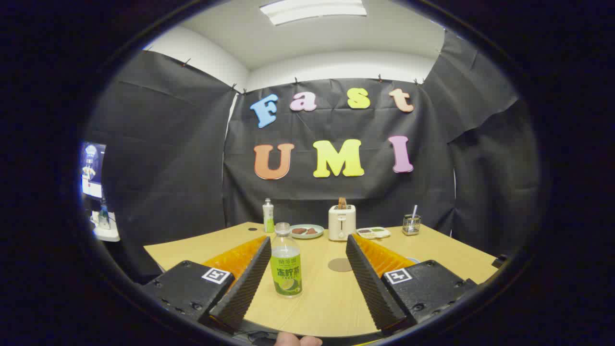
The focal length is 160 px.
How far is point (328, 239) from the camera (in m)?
0.643
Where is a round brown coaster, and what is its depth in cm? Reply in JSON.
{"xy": [340, 265], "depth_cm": 37.7}
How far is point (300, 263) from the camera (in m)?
0.238
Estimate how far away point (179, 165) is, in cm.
64.7
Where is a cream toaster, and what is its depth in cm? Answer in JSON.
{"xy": [341, 222], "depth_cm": 60.8}
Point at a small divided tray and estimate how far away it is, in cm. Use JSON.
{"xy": [373, 232], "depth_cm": 64.1}
